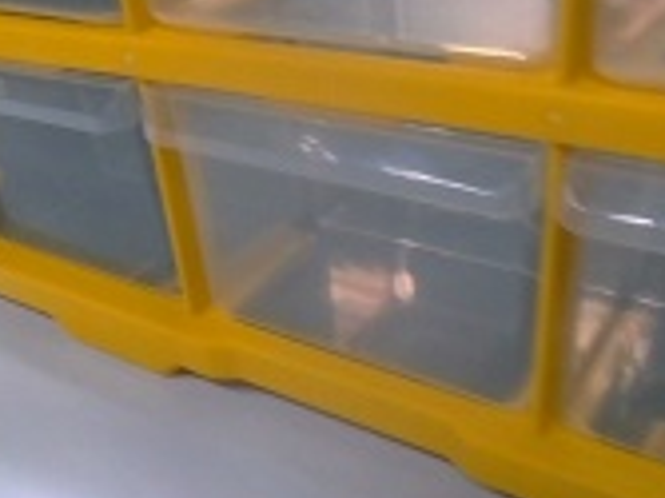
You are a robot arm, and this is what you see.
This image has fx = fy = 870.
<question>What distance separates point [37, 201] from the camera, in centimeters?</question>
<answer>That's 31.8 cm.</answer>
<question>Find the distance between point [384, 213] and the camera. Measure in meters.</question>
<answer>0.231 m from the camera.</answer>
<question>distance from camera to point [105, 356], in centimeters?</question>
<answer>Approximately 31.4 cm.</answer>
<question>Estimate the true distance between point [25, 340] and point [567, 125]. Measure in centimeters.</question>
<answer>22.9 cm</answer>
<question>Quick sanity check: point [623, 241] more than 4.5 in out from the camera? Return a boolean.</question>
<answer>true</answer>
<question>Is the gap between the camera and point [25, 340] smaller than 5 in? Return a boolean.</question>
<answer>false</answer>
